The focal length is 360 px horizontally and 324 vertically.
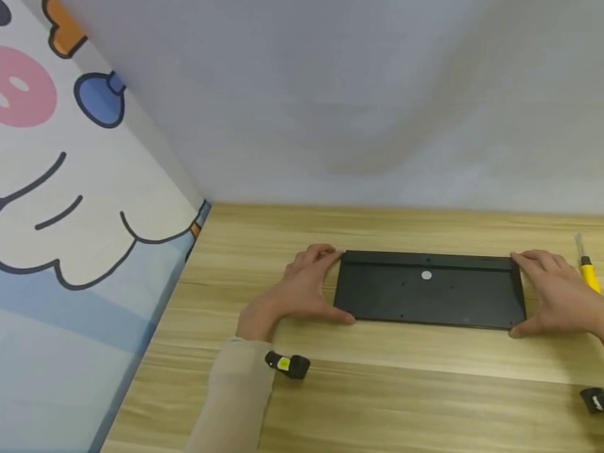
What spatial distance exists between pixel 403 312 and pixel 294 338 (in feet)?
0.54

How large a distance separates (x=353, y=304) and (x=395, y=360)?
0.357 feet

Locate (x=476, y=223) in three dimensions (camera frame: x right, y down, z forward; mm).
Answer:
(294, -6, 577)

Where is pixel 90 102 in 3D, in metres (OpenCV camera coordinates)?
(-0.263, -0.174, 0.518)

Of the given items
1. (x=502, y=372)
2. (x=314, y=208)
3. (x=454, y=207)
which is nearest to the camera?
(x=502, y=372)

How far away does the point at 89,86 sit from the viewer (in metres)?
0.51

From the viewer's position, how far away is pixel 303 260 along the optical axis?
0.57m

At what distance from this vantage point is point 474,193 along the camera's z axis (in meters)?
0.56

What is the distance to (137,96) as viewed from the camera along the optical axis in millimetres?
579

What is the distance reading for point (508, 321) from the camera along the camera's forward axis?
0.48m

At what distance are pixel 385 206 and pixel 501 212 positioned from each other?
19.8 centimetres

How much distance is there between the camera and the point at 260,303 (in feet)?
1.64

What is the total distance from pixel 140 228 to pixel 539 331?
1.964 ft

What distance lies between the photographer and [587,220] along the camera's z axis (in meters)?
0.52

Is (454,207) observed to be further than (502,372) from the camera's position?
Yes

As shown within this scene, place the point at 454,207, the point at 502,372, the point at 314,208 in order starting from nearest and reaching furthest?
the point at 502,372 < the point at 454,207 < the point at 314,208

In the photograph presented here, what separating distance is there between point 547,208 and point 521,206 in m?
0.04

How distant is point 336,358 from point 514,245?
34.3 cm

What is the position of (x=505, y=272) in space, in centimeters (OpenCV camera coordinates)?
(31.1, 8.0, 51.8)

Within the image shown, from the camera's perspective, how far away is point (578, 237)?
51.8cm

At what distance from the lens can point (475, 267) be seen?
20.73 inches
